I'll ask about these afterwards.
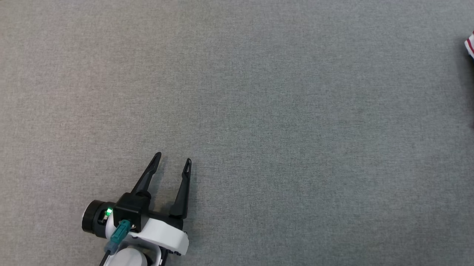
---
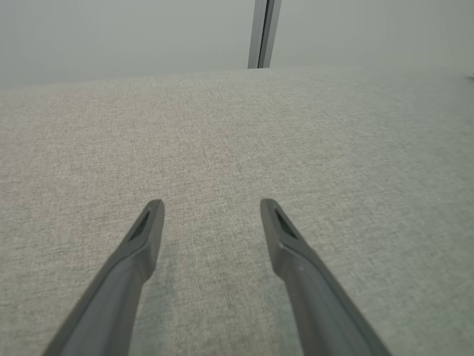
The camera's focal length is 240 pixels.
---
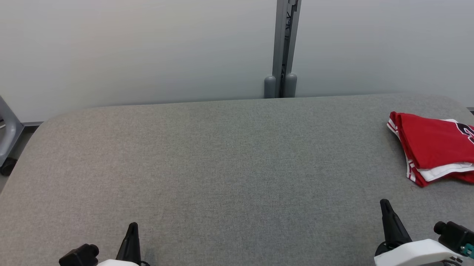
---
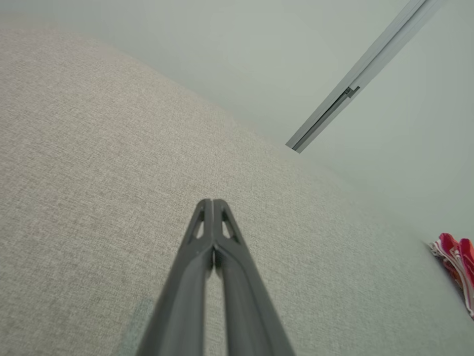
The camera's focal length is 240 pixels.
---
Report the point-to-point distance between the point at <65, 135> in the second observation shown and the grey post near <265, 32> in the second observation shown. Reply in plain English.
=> About 21.5 inches.
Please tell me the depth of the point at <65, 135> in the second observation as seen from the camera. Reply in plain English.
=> It's roughly 7.3 inches from the lens.
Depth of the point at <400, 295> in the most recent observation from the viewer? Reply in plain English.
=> Close to 12.3 inches.
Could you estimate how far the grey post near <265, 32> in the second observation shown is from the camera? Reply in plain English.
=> I'd estimate 22.8 inches.
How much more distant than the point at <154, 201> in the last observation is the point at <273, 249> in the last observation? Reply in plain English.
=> 1.6 inches, approximately.
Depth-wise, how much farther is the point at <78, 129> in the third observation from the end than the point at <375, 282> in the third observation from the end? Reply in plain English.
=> Just about 2.9 inches.
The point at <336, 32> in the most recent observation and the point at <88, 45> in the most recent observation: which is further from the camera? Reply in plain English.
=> The point at <336, 32> in the most recent observation.
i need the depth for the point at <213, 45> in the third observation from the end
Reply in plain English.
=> About 21.8 inches.
